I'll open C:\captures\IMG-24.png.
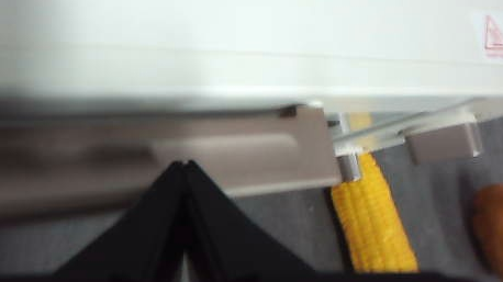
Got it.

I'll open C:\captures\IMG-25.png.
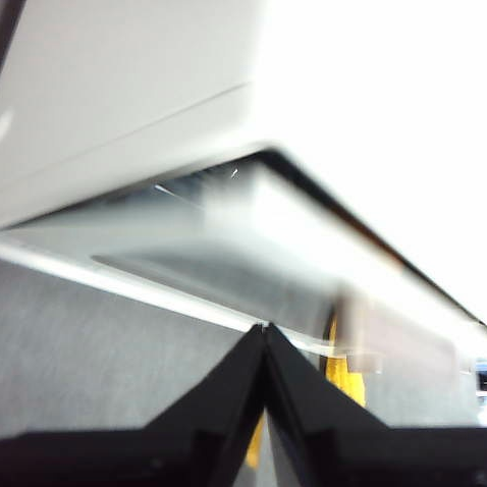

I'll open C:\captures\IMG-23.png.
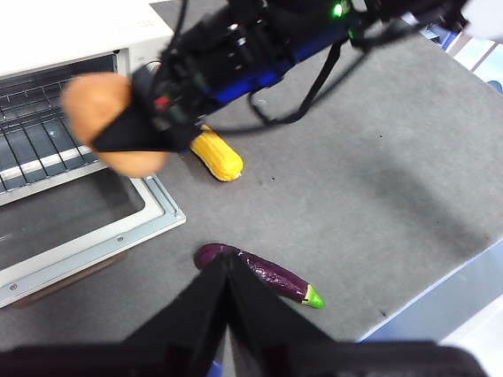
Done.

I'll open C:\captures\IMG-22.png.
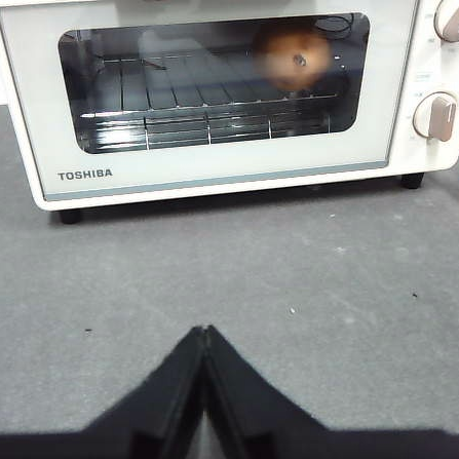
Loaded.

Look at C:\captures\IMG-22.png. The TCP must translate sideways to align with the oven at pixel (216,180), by 1 centimeter to the right.
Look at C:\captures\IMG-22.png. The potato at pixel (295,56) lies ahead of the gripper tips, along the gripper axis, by 27 centimeters.
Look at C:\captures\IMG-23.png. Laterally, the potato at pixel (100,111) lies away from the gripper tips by 10 centimeters to the left.
